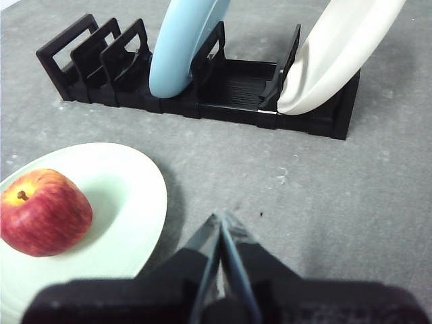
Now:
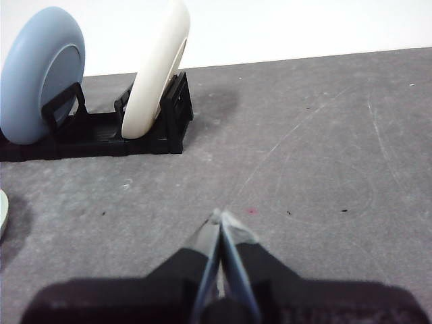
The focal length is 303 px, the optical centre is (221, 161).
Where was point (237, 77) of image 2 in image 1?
[408, 17]
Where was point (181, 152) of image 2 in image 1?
[344, 138]
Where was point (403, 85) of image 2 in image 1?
out of view
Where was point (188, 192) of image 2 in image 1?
[364, 209]
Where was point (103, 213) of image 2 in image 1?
[261, 214]
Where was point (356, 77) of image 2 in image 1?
out of view
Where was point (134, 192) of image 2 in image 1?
[293, 191]
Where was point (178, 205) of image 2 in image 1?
[353, 227]
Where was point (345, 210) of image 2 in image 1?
out of view
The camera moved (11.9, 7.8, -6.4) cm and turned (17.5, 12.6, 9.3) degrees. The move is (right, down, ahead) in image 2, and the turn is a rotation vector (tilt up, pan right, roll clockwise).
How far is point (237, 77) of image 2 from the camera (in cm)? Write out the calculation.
In image 1: (408, 17)
Lens distortion: small
Without the rotation = (408, 17) rotated by (-17.5, -12.6, -9.3) degrees = (300, 109)
Parallax in x = 300 - 237 = 63 px
Pixels from centre = 300 - 221 = 79 px
Depth = (focal length * move right - pixels from centre * move ahead) / parallax = (303 * 11.9 - 79 * (-6.4)) / 63 = (3605.7 - (-505.6)) / 63 = 4111.3 / 63 = 65.3 cm
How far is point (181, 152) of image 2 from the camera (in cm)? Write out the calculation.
In image 1: (344, 138)
Lens distortion: small
Without the rotation = (344, 138) rotated by (-17.5, -12.6, -9.3) degrees = (275, 217)
Parallax in x = 275 - 181 = 94 px
Pixels from centre = 275 - 221 = 54 px
Depth = (focal length * move right - pixels from centre * move ahead) / parallax = (303 * 11.9 - 54 * (-6.4)) / 94 = (3605.7 - (-345.6)) / 94 = 3951.3 / 94 = 42.0 cm
